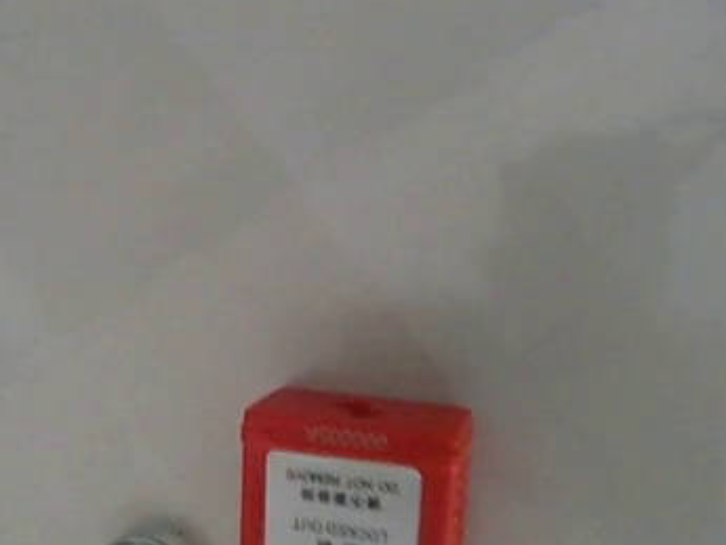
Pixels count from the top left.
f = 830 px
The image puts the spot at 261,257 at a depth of 16.1 cm.
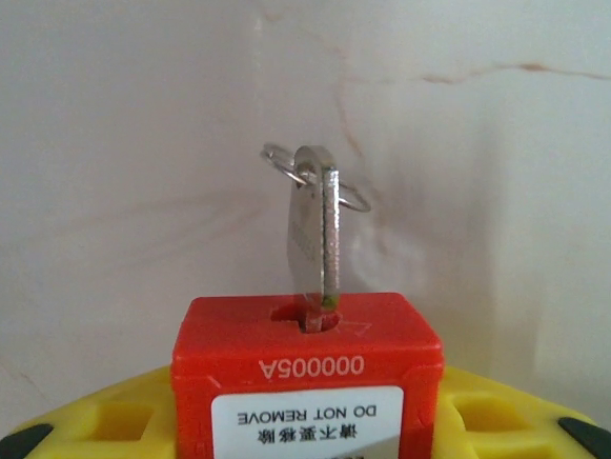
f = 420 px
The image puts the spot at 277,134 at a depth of 9.1 cm.
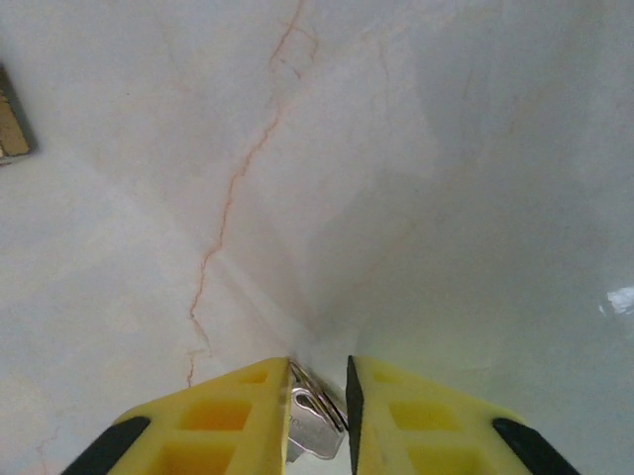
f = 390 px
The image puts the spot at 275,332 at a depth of 10.3 cm.
